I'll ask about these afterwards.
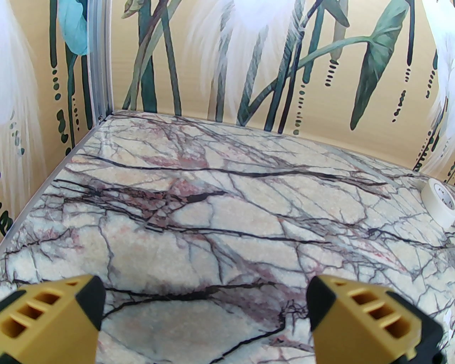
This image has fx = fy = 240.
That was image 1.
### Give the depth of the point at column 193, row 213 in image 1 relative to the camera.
about 10.0 inches

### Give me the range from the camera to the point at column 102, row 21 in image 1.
about 13.0 inches

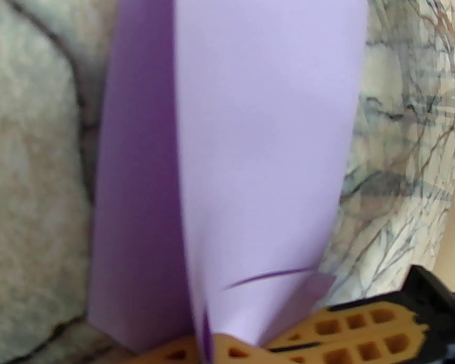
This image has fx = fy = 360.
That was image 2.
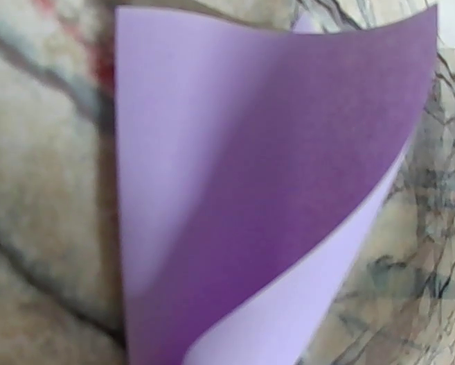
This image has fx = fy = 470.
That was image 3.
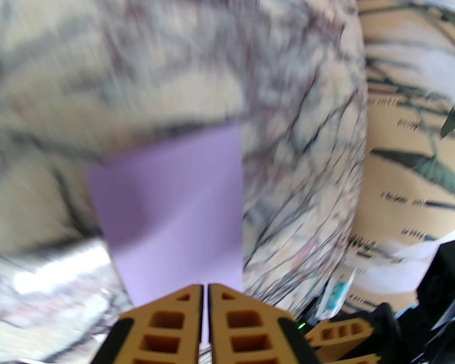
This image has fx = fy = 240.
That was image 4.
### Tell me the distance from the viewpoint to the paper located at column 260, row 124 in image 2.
about 3.7 inches

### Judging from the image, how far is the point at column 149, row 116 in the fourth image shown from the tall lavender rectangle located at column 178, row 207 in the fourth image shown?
about 2.1 inches

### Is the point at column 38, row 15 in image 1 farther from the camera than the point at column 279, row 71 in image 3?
yes

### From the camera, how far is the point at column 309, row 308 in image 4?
about 16.5 inches

